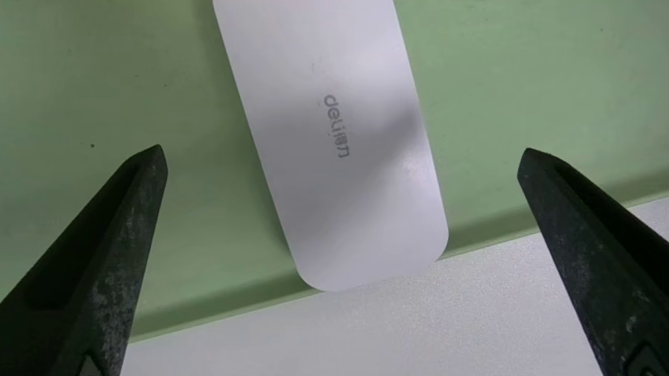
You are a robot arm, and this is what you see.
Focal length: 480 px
- what is distance of the white case seen at column 331, row 108 to the camera
(Unit: inches) Just the number.
= 6.5
- what is distance of the surface at column 523, row 313 to the camera
(Unit: inches) Just the number.
= 8.8
- what is distance of the surface at column 543, row 146 to the camera
(Unit: inches) Just the number.
= 8.1
- what is distance of the surface at column 178, row 238 to the camera
(Unit: inches) Just the number.
= 8.2
- what is distance of the surface at column 359, row 293 to the camera
(Unit: inches) Just the number.
= 8.5
- what is distance of the surface at column 509, row 208 to the camera
(Unit: inches) Just the number.
= 8.3
